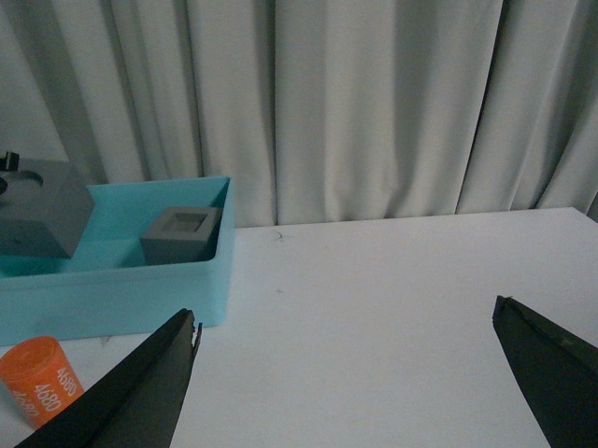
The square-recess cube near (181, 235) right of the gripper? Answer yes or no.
no
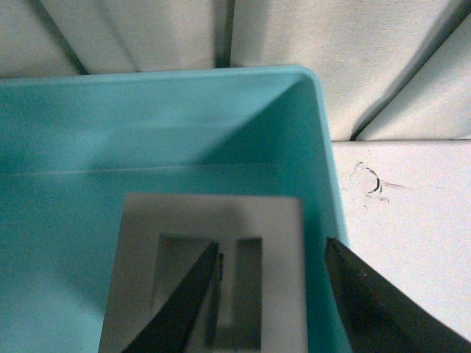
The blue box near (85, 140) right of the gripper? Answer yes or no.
no
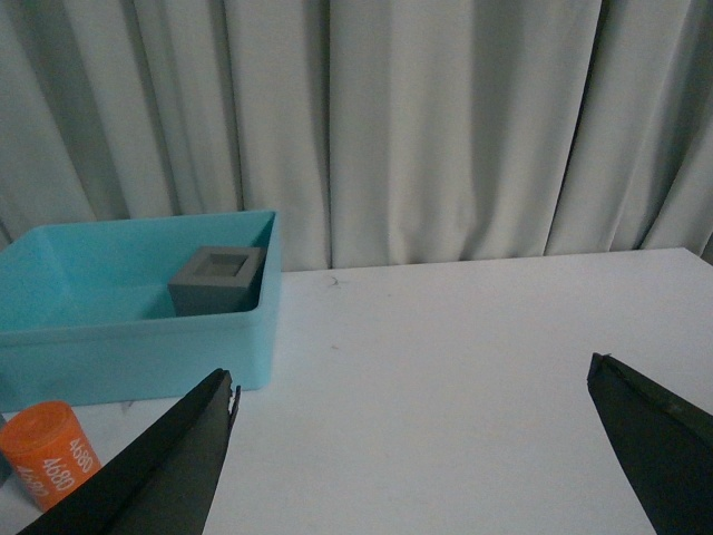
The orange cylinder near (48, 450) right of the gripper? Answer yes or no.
no
